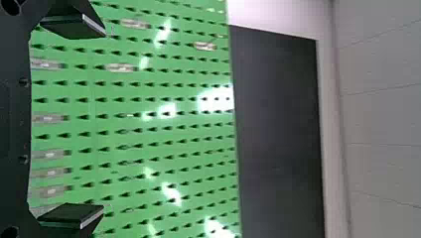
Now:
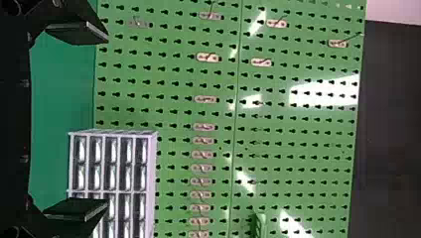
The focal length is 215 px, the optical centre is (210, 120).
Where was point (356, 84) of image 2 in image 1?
[228, 86]
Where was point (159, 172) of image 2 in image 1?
out of view
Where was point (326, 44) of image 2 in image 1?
[193, 46]
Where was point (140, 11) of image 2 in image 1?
out of view
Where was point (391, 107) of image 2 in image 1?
[264, 105]
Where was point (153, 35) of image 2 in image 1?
out of view
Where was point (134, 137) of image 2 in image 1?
out of view
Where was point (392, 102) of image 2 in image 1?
[264, 101]
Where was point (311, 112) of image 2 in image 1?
[187, 119]
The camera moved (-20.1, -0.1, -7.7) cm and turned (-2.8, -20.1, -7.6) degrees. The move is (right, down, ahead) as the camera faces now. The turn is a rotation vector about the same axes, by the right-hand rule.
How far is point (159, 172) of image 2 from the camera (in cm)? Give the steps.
In image 1: out of view, so can't triangulate
Depth ≈ 76.3 cm
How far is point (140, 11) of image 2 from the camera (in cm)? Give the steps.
In image 1: out of view, so can't triangulate
Depth ≈ 73.0 cm
